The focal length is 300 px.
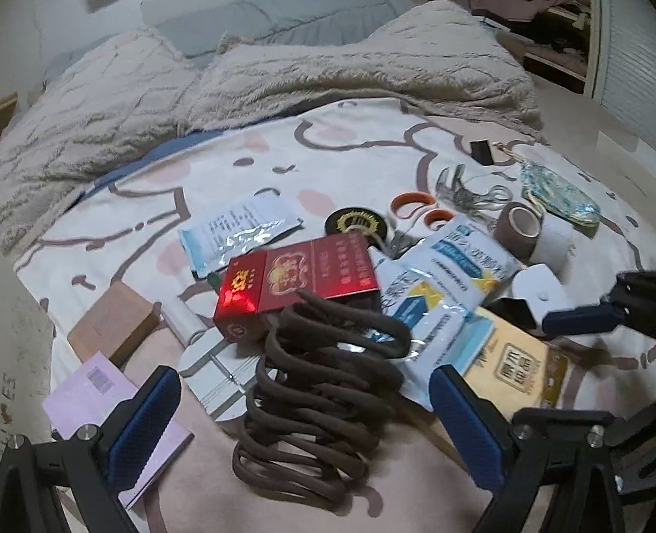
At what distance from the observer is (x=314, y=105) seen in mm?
407

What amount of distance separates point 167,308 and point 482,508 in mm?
232

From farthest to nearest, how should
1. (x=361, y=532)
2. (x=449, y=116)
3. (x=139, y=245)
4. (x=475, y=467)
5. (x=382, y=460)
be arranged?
1. (x=449, y=116)
2. (x=139, y=245)
3. (x=382, y=460)
4. (x=361, y=532)
5. (x=475, y=467)

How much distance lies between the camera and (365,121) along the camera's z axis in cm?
37.7

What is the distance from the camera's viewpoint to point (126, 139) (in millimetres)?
402

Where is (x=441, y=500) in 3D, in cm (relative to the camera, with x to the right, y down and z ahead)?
(6.1, 11.6, 10.8)

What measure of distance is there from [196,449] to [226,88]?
504 mm

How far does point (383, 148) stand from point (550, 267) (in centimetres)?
23.2

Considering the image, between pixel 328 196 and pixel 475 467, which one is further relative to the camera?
pixel 328 196

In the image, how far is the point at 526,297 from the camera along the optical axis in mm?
174

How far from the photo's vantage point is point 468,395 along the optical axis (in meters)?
0.084

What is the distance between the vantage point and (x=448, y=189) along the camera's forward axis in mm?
253

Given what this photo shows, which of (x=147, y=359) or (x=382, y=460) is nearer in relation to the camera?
(x=382, y=460)

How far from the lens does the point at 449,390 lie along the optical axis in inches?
3.63

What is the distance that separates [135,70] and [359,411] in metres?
0.701

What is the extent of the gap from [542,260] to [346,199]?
18.3 centimetres

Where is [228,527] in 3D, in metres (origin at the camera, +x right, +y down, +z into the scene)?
(-0.047, 0.133, 0.101)

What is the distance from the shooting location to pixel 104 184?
1.145 feet

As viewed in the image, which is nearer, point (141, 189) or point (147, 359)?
point (147, 359)

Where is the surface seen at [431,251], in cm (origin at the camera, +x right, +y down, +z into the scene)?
(7.4, -1.1, 20.4)

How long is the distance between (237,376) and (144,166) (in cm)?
36.7

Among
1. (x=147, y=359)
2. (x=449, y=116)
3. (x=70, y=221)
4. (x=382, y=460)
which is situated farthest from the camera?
(x=449, y=116)

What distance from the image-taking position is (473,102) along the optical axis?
403mm
